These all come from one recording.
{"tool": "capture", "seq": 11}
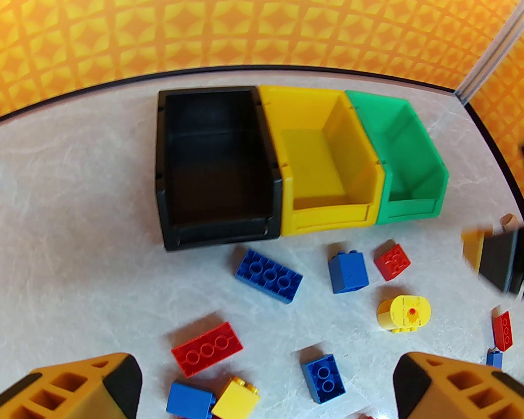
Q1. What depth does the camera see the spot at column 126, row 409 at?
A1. 7.1 cm

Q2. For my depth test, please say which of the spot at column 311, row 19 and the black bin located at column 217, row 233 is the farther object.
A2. The spot at column 311, row 19

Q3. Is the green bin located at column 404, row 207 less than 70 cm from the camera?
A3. Yes

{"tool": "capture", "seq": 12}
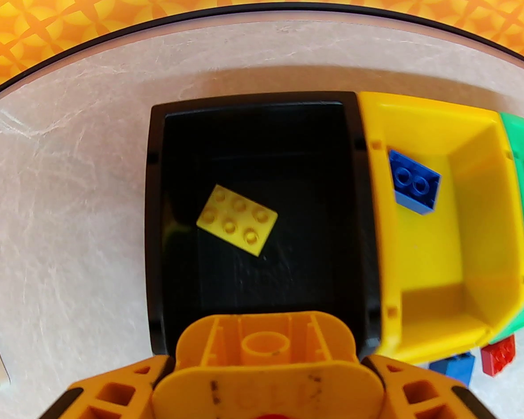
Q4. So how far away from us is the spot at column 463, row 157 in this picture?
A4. 20.1 cm

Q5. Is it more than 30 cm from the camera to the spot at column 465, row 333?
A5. No

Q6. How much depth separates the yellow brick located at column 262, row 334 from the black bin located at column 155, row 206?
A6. 6.6 cm

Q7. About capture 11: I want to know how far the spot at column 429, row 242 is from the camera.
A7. 38.1 cm

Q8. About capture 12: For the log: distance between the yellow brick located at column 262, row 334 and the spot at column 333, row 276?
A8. 13.4 cm

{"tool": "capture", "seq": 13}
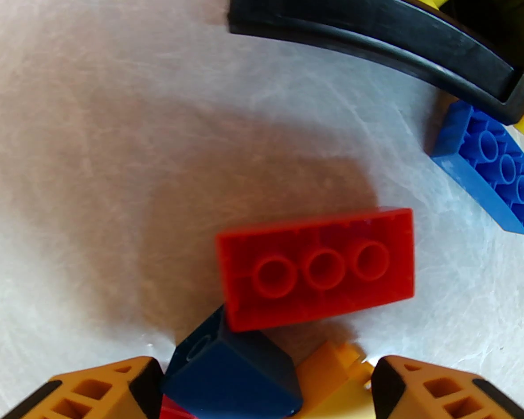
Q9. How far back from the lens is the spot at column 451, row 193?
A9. 11.5 cm

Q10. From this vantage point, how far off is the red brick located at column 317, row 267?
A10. 9.4 cm

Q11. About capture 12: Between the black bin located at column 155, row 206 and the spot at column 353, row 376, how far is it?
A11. 12.4 cm

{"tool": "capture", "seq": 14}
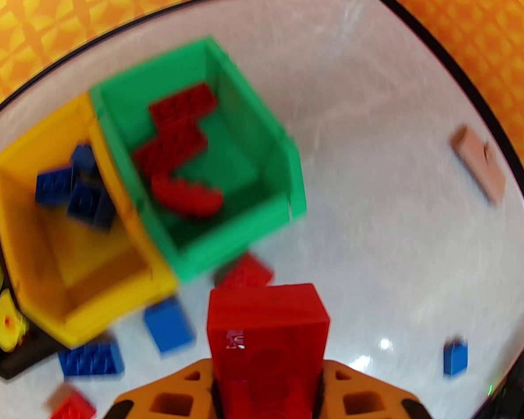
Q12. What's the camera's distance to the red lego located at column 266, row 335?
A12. 6.6 cm

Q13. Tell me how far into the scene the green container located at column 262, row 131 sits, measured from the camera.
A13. 22.5 cm

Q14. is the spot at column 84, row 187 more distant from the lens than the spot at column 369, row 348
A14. No

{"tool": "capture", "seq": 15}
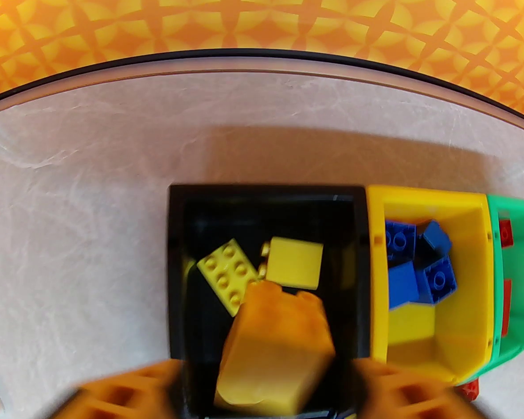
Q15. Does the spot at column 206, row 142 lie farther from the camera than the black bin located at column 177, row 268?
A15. Yes

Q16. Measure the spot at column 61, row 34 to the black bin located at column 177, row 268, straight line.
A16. 28.7 cm

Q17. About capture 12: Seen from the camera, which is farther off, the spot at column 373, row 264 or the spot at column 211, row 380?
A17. The spot at column 373, row 264

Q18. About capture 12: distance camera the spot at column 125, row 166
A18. 23.8 cm

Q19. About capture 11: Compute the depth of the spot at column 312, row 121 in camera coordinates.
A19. 40.9 cm

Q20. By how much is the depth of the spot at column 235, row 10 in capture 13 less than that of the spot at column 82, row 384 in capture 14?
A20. 13.9 cm

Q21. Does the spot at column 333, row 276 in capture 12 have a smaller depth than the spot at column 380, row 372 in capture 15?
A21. No

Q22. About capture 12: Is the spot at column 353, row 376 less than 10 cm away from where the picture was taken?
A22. Yes

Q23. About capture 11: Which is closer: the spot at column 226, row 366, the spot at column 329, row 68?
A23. The spot at column 226, row 366

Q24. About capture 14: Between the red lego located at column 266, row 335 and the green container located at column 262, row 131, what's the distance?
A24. 18.3 cm

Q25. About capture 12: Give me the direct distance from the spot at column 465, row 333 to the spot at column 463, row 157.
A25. 14.1 cm

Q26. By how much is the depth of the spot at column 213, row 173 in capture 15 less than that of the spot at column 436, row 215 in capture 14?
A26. 5.1 cm

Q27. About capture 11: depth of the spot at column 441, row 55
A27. 52.5 cm

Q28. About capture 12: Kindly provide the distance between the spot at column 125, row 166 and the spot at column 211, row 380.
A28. 22.1 cm

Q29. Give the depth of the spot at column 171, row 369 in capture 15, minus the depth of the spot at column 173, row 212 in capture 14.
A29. -18.3 cm

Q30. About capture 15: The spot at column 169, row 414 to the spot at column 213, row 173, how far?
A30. 21.0 cm

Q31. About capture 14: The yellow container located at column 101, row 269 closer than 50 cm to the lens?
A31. Yes

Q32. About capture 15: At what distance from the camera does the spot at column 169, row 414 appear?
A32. 6.4 cm

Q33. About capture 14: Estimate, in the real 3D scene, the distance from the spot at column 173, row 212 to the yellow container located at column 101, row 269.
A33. 8.8 cm

